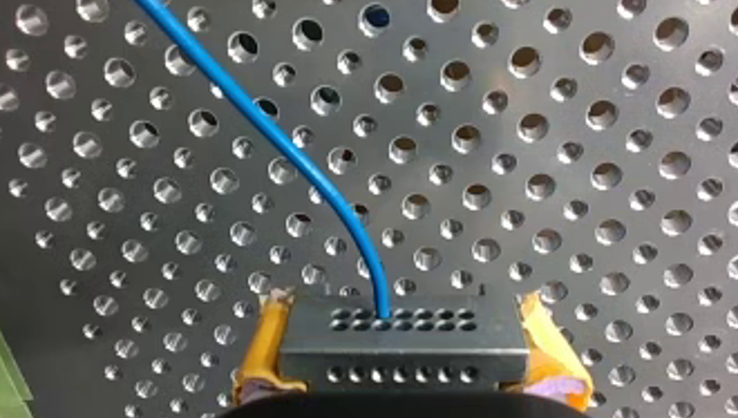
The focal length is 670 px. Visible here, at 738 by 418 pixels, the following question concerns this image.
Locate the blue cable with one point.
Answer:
(249, 110)

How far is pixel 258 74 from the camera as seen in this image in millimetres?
205

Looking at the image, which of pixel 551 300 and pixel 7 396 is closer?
pixel 551 300

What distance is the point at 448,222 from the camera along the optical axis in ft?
0.740

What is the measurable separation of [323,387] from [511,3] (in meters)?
0.125

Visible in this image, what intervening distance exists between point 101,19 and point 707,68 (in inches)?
6.96

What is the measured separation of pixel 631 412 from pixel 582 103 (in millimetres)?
126

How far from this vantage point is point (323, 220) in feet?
0.739

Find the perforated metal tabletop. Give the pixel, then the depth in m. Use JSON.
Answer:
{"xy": [638, 166], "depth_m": 0.205}

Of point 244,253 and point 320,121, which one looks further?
point 244,253

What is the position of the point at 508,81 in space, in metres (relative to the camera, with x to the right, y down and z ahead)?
(0.041, -0.037, 0.198)

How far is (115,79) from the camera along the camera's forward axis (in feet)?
0.696

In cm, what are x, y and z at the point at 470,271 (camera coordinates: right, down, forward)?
(3.5, 2.1, 22.9)

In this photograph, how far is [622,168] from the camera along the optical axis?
20.6 centimetres

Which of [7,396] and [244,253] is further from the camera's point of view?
[7,396]

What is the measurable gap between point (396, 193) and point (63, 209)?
0.380ft

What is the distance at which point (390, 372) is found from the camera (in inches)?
4.32

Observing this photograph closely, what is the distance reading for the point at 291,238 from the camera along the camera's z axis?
22.9 centimetres

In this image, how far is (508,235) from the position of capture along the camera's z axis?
8.68 inches
